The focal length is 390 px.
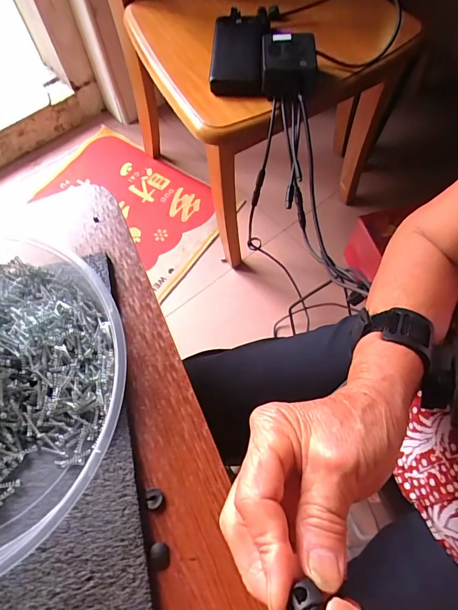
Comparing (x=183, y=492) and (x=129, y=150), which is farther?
(x=129, y=150)

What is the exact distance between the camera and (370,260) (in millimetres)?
885

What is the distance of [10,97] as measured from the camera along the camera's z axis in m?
1.297

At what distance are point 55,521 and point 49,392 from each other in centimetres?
8.2

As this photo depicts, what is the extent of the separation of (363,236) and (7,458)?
79.2 cm

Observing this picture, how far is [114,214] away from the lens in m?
0.350

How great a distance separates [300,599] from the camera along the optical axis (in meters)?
0.166

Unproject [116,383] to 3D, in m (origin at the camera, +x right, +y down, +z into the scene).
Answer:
(-0.073, 0.051, 0.251)

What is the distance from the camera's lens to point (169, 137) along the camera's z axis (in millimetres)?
1056

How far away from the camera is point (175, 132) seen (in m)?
1.046

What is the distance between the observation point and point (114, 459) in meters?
0.255

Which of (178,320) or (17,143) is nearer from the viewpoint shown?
(178,320)

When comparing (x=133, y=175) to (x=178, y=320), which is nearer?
(x=178, y=320)

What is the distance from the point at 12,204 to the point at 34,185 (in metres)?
0.076

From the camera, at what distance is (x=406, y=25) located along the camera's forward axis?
57.1cm

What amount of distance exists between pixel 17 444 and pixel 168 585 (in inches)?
5.16

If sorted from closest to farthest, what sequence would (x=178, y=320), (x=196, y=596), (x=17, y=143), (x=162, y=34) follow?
1. (x=196, y=596)
2. (x=162, y=34)
3. (x=178, y=320)
4. (x=17, y=143)

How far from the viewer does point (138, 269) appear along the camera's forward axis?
327 millimetres

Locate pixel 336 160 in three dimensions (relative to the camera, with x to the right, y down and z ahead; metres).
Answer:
(0.302, -0.407, 1.085)

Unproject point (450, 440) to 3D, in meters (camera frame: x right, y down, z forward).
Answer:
(0.167, 0.103, 0.292)

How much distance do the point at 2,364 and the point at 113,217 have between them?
157 millimetres

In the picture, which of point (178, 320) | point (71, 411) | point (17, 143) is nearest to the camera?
point (71, 411)

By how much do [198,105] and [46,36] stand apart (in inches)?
25.61
